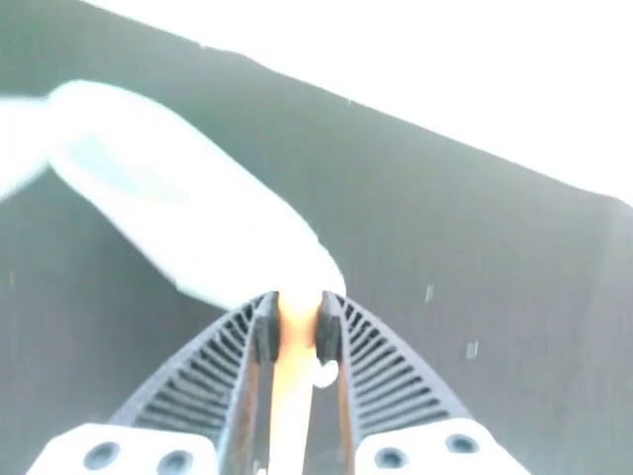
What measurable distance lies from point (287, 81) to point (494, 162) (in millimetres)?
235

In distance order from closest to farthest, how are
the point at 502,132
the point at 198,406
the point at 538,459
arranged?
the point at 198,406 → the point at 538,459 → the point at 502,132

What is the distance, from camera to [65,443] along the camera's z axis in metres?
0.073

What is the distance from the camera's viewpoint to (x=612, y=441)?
352 mm

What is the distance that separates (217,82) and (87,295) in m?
0.250

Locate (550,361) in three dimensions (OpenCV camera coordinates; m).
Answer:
(0.188, 0.104, 0.376)

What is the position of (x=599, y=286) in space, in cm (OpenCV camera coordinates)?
(25.2, 4.5, 41.2)

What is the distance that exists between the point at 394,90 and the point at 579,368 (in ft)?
1.016

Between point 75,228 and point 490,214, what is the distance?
1.232 feet

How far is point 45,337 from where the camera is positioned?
341mm

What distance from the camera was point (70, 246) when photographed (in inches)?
14.63

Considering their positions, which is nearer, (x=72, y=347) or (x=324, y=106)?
(x=72, y=347)

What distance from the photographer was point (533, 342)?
0.382 metres

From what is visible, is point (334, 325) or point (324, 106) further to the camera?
point (324, 106)

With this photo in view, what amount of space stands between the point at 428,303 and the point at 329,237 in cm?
10.5

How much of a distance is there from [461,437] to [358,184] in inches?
14.48

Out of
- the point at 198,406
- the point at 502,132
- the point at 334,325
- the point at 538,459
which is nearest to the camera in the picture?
the point at 198,406

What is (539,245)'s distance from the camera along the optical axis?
0.424 m

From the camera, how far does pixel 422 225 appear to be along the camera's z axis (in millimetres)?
422

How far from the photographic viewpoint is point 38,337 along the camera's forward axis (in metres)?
0.340

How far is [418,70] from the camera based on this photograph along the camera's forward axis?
43.1cm

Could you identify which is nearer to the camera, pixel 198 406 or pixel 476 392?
pixel 198 406

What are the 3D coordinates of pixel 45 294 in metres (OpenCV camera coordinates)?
(-0.222, 0.045, 0.354)
